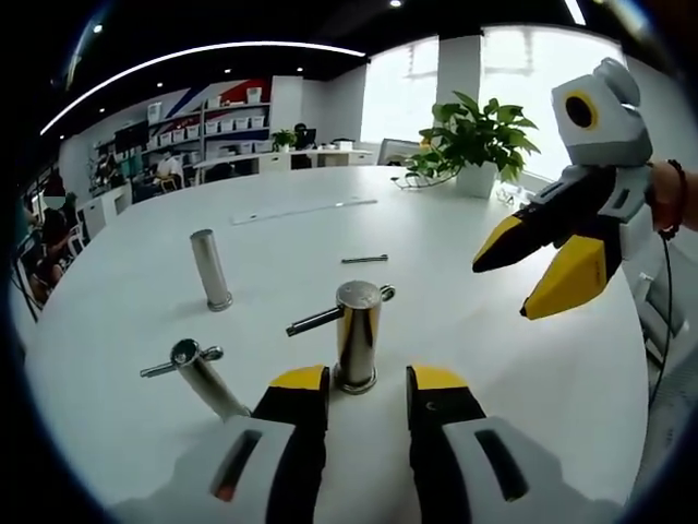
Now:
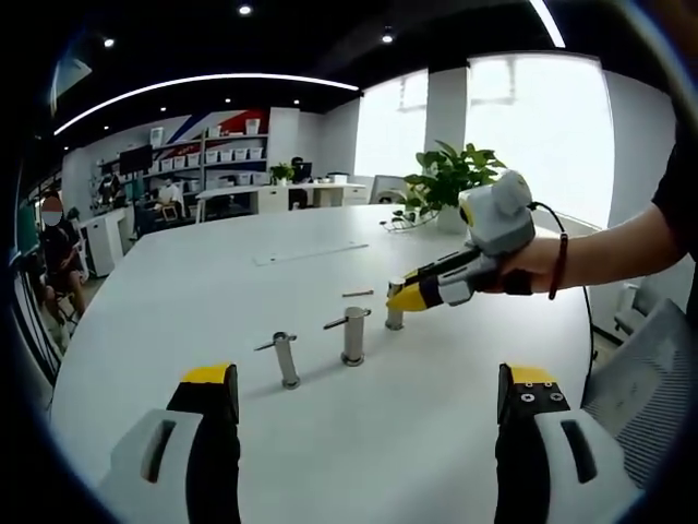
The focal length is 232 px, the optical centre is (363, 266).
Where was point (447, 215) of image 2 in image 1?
[469, 174]
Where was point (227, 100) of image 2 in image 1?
[227, 71]
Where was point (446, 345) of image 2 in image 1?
[504, 345]
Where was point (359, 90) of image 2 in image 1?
[366, 56]
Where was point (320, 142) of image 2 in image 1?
[325, 110]
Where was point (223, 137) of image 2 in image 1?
[223, 107]
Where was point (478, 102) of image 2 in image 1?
[492, 70]
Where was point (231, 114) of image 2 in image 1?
[232, 84]
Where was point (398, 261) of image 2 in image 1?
[417, 220]
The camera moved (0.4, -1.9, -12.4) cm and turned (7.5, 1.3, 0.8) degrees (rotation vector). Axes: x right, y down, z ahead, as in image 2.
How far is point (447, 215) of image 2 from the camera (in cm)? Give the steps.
Same point in image 1: (469, 174)
Lens distortion: too large to triangulate
Estimated depth ≈ 80.5 cm
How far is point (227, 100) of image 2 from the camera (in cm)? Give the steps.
Same point in image 1: (227, 71)
Lens distortion: too large to triangulate
Estimated depth ≈ 356.3 cm
